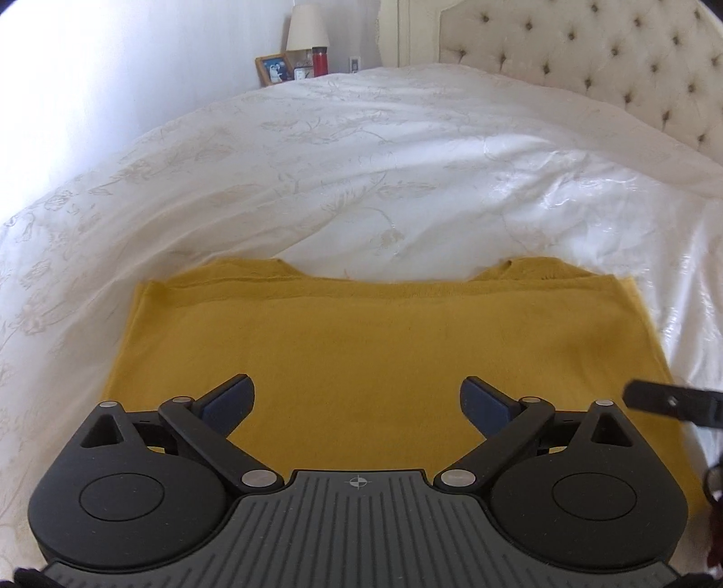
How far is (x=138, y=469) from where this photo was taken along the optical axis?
55 millimetres

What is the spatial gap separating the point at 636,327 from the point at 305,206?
32.6 centimetres

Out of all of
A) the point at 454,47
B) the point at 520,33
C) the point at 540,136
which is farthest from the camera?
the point at 454,47

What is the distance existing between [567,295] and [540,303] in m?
0.032

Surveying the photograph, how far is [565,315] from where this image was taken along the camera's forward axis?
22.0 centimetres

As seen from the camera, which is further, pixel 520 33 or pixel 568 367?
pixel 520 33

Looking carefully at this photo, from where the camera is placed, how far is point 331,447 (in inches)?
6.42

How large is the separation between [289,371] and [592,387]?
0.196m

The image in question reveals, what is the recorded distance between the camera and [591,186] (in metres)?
0.367

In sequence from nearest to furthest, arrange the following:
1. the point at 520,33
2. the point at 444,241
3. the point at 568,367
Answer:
the point at 568,367
the point at 444,241
the point at 520,33

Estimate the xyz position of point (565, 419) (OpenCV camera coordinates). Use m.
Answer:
(0.061, 0.035, 0.080)

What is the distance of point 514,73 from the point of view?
0.903 m

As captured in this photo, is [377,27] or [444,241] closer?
[444,241]

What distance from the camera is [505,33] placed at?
2.685 ft

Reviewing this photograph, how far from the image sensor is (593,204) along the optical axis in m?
0.347

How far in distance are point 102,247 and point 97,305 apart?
0.337 feet

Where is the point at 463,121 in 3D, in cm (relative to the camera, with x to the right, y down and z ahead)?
(18.8, -31.8, 51.5)

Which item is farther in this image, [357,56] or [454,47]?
[357,56]

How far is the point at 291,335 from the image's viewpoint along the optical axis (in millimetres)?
213

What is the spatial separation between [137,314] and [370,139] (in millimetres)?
377

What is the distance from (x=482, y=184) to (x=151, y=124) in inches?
51.43

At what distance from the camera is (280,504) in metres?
0.053

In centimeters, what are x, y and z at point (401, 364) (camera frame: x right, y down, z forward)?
(2.6, 3.8, 19.9)
